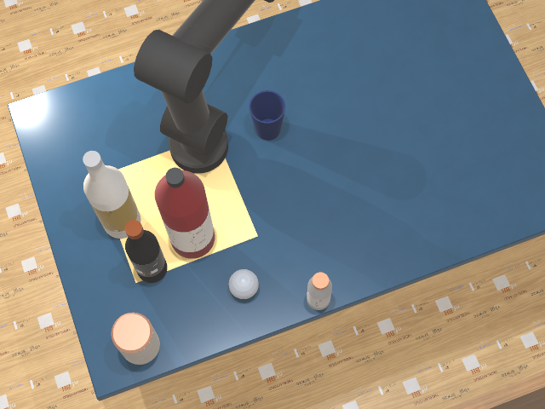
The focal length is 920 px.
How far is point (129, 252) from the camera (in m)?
1.65
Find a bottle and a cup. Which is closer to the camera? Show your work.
Bottle: pixel (109, 195), depth ≈ 163.6 cm
Cup: pixel (267, 112), depth ≈ 188.6 cm
Compare the depths: 163.6 < 188.6
Closer to the camera: bottle
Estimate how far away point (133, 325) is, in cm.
164.7
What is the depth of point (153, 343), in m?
1.67
